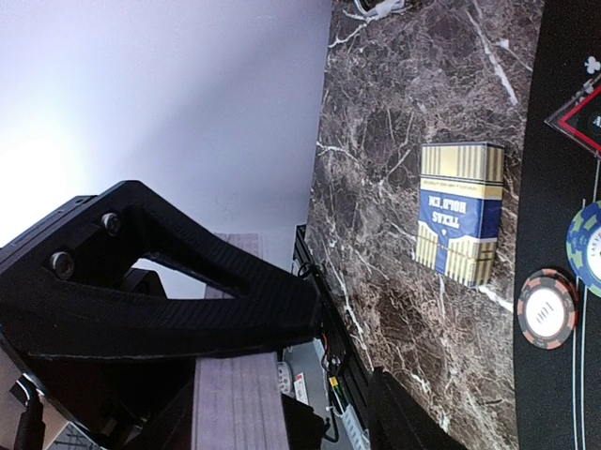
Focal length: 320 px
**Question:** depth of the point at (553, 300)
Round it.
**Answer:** 12 cm.

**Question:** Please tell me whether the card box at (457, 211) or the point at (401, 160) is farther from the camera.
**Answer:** The point at (401, 160).

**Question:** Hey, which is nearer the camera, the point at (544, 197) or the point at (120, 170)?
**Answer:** The point at (544, 197).

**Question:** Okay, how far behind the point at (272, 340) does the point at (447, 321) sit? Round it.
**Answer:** 16 cm.

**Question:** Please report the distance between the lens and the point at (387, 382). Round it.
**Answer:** 8 cm.

